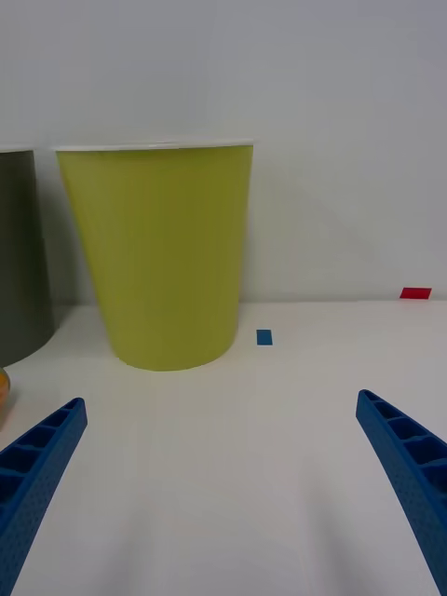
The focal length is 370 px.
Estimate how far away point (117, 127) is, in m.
0.441
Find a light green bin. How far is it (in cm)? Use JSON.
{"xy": [159, 252], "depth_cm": 33.3}
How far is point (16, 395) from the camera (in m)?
0.367
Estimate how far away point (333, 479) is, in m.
0.275
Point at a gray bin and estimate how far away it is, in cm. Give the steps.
Position in the image: (20, 252)
Edges: (27, 150), (27, 356)
Span in the image = 356 - 150 = 206 px
Physical span ≈ 23.0 cm
Distance from the camera = focal length * physical span / span in the image = 370 * 23.0 / 206 = 41.3 cm
